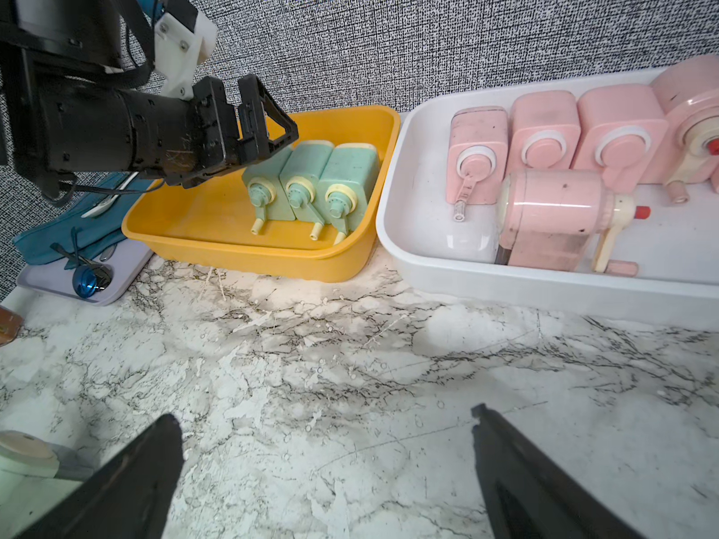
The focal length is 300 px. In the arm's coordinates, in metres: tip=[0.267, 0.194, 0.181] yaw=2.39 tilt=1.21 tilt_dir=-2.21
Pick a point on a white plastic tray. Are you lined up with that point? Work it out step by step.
White plastic tray: pixel (671, 242)
Spot straight below the gripper: (393, 501)
Gap right in the image ≈ 0.267 m
Gap up in the image ≈ 0.166 m
Image right, in the arm's axes = (cos(yaw), sin(yaw)) = (cos(2.39), sin(2.39)) = (-0.731, 0.683)
Image up, in the arm's axes = (-sin(yaw), cos(yaw)) = (-0.683, -0.731)
Move = gap right × image right + gap up × image up = 0.267 × (-0.731, 0.683) + 0.166 × (-0.683, -0.731) = (-0.309, 0.061) m
New position = tip + move = (0.267, 0.194) + (-0.309, 0.061) = (-0.042, 0.255) m
Distance to move = √((-0.309)² + 0.061²) = 0.315 m
Lined up (within 0.02 m)? 0.315 ≥ 0.02, so no
